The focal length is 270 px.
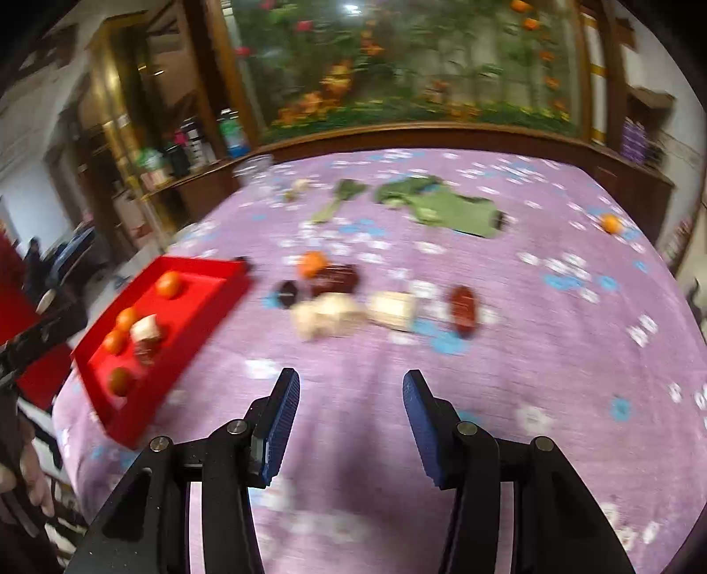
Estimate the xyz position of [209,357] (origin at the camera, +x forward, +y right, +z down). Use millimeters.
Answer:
(236, -137, 52)

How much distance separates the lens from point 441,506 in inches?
4.66

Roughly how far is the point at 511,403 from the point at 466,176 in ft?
1.401

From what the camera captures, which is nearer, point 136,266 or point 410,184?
point 410,184

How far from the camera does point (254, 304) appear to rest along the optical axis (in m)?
0.280

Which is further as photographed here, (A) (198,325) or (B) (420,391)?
(A) (198,325)

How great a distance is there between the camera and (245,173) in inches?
18.85

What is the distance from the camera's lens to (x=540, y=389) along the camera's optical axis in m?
0.153

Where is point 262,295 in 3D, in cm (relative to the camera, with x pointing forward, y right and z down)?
(28.9, -9.6, -1.0)

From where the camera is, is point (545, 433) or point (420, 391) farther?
point (545, 433)

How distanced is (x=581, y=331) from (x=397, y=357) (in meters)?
0.170

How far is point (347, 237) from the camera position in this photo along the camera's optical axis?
0.336 m

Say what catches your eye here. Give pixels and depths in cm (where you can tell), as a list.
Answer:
- lone orange [612,224]
- table [575,375]: 14.9 cm

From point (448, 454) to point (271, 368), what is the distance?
17.7cm

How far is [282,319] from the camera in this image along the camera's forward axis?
254mm

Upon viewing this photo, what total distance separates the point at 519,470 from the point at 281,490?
0.472 ft

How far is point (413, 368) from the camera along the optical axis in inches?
7.55

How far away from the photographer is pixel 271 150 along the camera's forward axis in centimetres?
129.7
